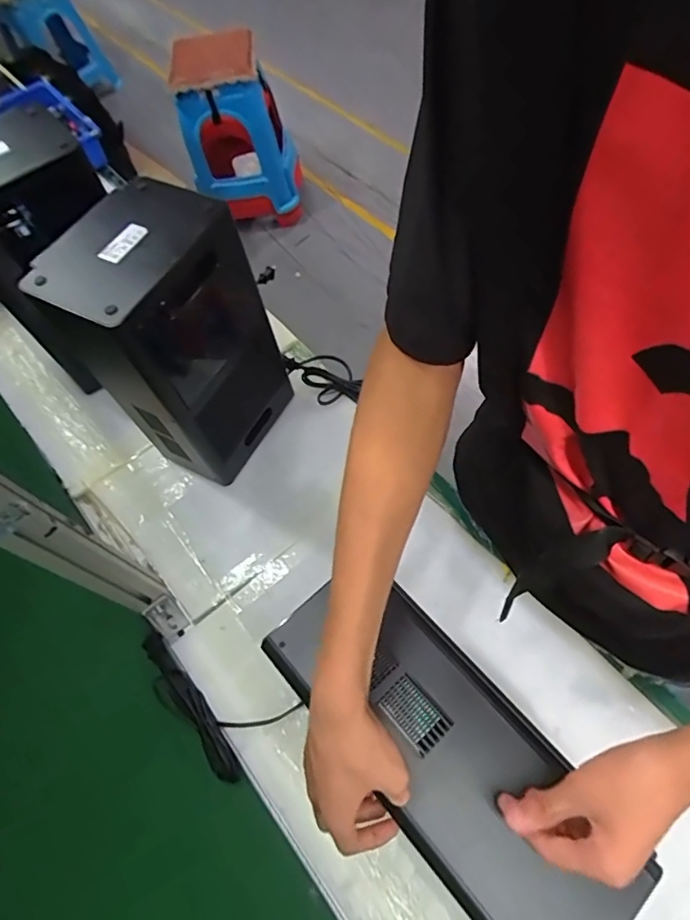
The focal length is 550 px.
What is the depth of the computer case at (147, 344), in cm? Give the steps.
Edge pixels: (86, 212), (273, 426)
Actual span ≈ 36.7 cm
Apparent span = √((273 − 86)² + (426 − 212)²) = 284 px
Distance = focal length × actual span ÷ apparent span = 550 × 36.7 ÷ 284 = 71.1 cm
